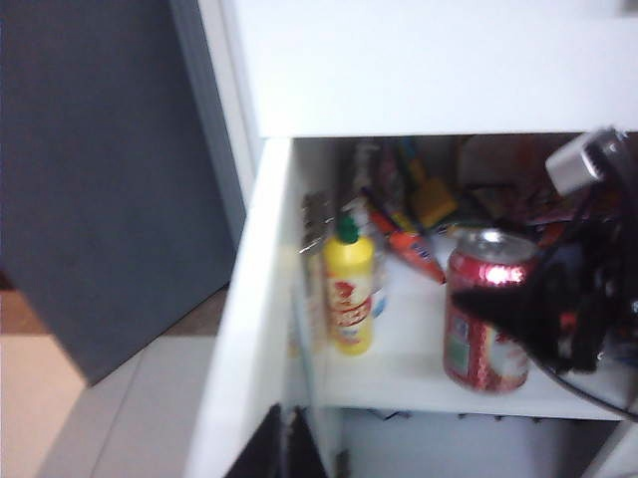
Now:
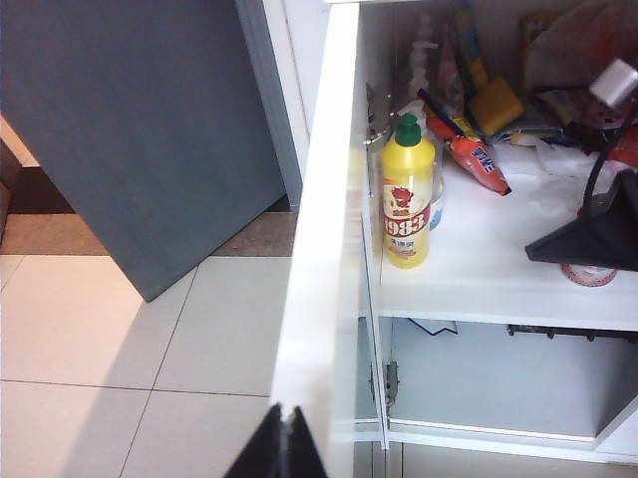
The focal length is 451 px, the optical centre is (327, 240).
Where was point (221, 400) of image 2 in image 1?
out of view
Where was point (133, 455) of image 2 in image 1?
out of view
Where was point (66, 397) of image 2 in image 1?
out of view
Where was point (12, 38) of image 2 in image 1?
out of view
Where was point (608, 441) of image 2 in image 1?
out of view
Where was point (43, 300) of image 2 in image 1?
out of view
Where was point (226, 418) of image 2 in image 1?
out of view
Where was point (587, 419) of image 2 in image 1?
out of view
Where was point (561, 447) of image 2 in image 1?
out of view
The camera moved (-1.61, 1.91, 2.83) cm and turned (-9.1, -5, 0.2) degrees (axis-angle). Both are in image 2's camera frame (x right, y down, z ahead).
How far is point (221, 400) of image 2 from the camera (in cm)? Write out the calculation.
Same point in image 1: out of view, so can't triangulate
Estimated depth ≈ 114.9 cm
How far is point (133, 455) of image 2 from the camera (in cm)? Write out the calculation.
Same point in image 1: out of view, so can't triangulate
Estimated depth ≈ 109.3 cm
